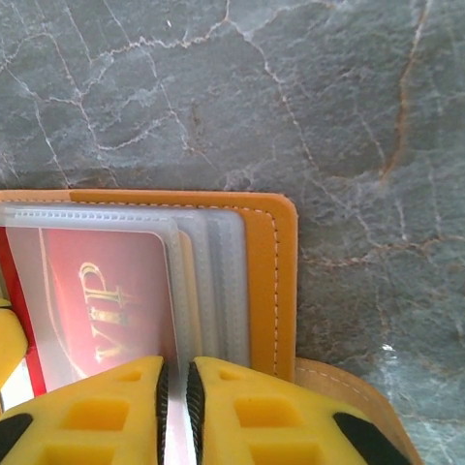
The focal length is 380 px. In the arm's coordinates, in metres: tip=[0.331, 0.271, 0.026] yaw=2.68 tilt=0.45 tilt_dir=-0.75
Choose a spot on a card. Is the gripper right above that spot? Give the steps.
Card: pixel (101, 292)
Where the gripper would land: (184, 369)
Offset right in the image ≈ -0.022 m
Offset up in the image ≈ 0.018 m
Image right, in the arm's axes = (cos(yaw), sin(yaw)) = (cos(2.68), sin(2.68)) = (-0.895, 0.445)
Image up, in the arm's axes = (-sin(yaw), cos(yaw)) = (-0.445, -0.895)
Move = offset right × image right + offset up × image up = -0.022 × (-0.895, 0.445) + 0.018 × (-0.445, -0.895) = (0.012, -0.026) m
New position = tip + move = (0.331, 0.271) + (0.012, -0.026) = (0.343, 0.245) m
Length of the move = √(0.012² + (-0.026)²) = 0.029 m
Lined up (within 0.02 m)? 0.029 ≥ 0.02, so no
